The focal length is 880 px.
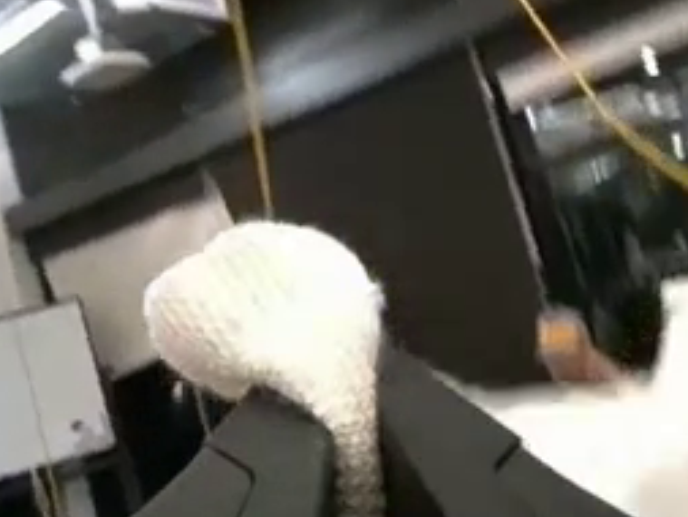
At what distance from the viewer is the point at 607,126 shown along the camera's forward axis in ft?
10.53

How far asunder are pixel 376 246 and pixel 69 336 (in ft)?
5.59

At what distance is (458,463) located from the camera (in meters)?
0.07

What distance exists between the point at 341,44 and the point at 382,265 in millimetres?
937

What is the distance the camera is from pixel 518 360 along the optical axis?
11.303 ft

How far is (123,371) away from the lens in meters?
4.49

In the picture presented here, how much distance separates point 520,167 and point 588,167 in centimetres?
24.7

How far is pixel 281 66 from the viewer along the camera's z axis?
384.3 cm

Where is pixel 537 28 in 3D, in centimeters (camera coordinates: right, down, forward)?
(70.0, -84.5, 328.0)

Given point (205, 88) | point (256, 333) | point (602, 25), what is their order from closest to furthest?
point (256, 333) < point (602, 25) < point (205, 88)

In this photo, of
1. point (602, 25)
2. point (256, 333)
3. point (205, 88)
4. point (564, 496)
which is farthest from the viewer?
point (205, 88)

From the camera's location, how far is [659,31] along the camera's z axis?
3.08 metres

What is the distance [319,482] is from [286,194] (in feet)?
12.74

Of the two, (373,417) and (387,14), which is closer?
(373,417)

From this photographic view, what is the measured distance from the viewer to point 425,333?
3.65 m

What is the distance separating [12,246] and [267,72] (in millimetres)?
1883

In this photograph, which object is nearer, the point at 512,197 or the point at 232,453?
the point at 232,453

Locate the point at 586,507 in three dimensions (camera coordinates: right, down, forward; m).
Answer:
(0.017, 0.018, 0.066)

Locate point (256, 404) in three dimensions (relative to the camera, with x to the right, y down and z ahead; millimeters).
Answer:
(-9, 14, 85)

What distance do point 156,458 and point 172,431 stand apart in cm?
16.7

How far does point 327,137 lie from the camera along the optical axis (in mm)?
3789

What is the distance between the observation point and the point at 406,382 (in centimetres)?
9.0
